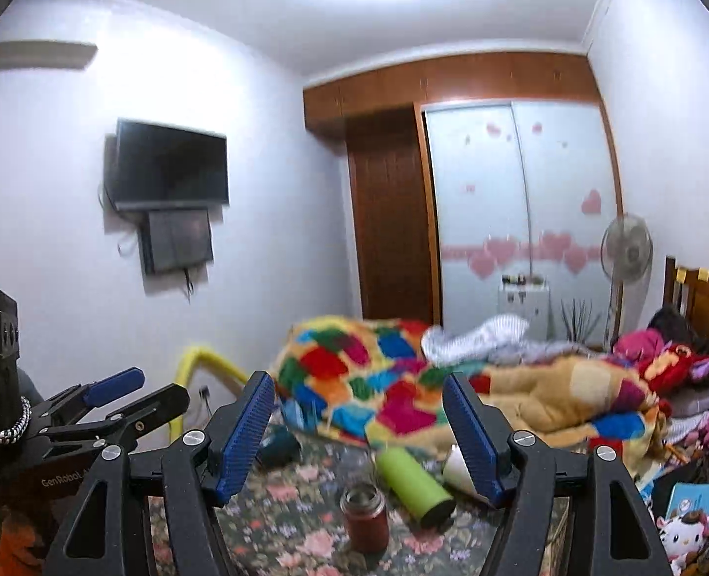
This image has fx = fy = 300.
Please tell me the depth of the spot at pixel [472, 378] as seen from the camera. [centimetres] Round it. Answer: 89 cm or so.
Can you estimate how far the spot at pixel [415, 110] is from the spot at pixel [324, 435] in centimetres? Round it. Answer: 232 cm or so.
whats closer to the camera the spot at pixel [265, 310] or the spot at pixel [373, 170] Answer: It's the spot at pixel [265, 310].
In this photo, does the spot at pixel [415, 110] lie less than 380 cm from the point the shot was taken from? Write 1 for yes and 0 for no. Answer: 1
